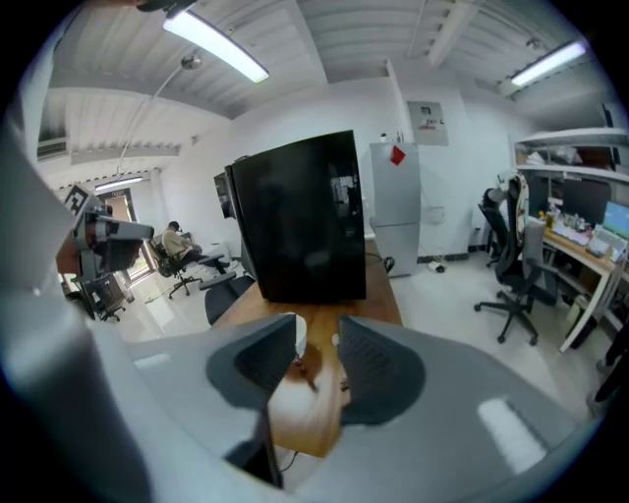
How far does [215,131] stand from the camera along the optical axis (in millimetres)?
2007

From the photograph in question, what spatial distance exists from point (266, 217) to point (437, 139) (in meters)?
2.125

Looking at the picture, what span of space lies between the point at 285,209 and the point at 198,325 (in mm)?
1928

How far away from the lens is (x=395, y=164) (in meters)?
1.203

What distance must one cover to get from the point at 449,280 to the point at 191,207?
16.041 ft

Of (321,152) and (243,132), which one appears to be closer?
(321,152)

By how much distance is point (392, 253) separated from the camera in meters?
1.574

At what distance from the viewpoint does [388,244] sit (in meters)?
1.533

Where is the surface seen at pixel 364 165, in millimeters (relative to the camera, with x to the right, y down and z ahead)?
(551, -952, 1581)

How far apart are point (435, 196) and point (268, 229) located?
1994 mm

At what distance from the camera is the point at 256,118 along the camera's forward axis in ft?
5.901

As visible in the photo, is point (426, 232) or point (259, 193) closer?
point (259, 193)

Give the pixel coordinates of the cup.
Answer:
[299,331]

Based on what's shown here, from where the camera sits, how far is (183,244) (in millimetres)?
2013

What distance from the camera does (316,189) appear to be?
0.339 meters

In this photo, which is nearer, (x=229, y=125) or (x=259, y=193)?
(x=259, y=193)

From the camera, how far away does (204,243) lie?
2.982 m

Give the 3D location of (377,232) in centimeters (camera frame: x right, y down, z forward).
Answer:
(64.0, -14.1, 149.6)
